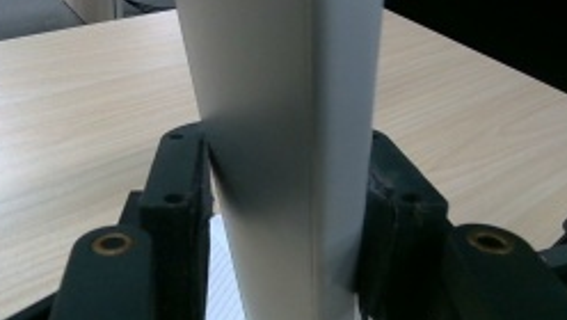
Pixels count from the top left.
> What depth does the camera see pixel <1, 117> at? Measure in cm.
36.2 centimeters.
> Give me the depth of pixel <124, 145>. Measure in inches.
14.1 inches.
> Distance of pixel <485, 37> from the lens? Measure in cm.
125.6 centimeters.
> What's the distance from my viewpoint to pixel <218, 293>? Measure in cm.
24.5 centimeters.
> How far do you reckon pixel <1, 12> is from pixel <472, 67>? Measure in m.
2.070 meters.
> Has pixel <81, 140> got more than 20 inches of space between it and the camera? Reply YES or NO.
NO.
